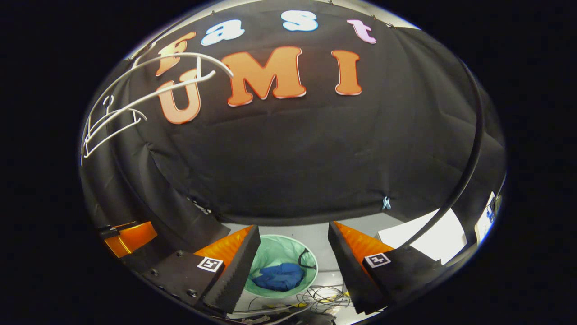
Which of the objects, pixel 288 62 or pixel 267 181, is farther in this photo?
pixel 267 181

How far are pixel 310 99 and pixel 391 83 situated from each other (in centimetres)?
53.0

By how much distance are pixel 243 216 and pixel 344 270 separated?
1.13 m

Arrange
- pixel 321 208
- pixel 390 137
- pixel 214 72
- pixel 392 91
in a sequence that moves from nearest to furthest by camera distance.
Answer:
1. pixel 214 72
2. pixel 392 91
3. pixel 390 137
4. pixel 321 208

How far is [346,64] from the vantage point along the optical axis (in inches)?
19.67

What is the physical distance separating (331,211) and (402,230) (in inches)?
28.93

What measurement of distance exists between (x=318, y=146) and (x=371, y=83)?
0.51 metres

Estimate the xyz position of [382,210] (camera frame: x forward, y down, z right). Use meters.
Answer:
(1.161, 0.501, 0.926)

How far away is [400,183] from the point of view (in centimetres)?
100.4

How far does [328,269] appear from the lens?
79.4 centimetres

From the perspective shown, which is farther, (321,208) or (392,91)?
(321,208)

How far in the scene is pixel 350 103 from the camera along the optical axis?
24.34 inches

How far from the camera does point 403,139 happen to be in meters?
0.75

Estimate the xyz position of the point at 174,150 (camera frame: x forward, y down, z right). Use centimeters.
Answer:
(65.3, -10.3, -68.5)

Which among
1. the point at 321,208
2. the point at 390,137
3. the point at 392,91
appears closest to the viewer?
the point at 392,91

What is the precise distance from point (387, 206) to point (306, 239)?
32.62 inches

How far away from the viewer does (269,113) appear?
623 millimetres

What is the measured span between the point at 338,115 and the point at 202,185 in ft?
3.13

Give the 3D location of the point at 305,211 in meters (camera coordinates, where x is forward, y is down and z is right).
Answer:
(1.091, 0.407, 0.126)

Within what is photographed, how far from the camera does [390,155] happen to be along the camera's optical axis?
2.695ft

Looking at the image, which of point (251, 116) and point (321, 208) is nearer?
point (251, 116)

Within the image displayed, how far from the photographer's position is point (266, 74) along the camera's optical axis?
50.5cm

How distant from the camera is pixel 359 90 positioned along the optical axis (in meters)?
0.58
